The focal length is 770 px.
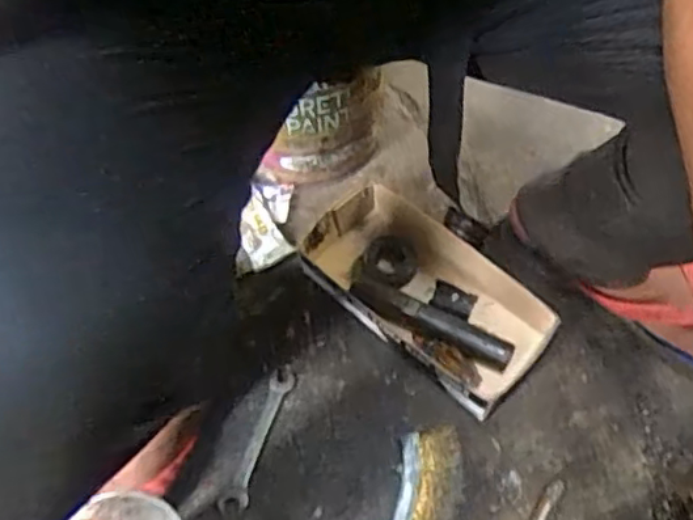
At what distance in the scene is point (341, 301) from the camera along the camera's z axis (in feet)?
2.293

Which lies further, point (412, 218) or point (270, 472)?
point (412, 218)

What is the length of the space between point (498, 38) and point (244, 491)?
41.5 cm

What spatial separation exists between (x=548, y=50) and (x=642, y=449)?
37.7cm

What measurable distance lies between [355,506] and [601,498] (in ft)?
0.673

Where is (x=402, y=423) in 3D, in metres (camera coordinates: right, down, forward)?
(0.051, 0.141, 0.671)

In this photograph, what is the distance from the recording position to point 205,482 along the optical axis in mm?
653

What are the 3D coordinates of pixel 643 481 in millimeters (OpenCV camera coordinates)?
(255, 188, 643)

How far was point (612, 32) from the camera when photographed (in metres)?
0.441

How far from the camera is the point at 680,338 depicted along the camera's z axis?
2.179ft

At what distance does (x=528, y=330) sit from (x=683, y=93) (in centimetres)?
44.5

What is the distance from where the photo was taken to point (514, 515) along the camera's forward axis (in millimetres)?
636

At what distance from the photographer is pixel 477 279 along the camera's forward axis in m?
0.706

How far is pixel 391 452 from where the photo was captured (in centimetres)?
66.0

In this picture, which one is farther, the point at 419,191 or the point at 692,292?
the point at 419,191

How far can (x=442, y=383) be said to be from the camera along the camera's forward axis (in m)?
0.665

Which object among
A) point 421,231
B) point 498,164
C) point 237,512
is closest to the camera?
point 237,512

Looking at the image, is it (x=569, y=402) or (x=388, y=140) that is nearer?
(x=569, y=402)

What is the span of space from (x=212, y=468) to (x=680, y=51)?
20.08 inches

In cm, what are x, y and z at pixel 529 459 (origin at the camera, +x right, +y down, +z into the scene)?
(15.9, 17.0, 65.5)

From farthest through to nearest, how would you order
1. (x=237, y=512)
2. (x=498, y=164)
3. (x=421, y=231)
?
(x=498, y=164) > (x=421, y=231) > (x=237, y=512)

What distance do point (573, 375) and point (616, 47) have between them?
13.36 inches

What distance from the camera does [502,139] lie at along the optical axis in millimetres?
809
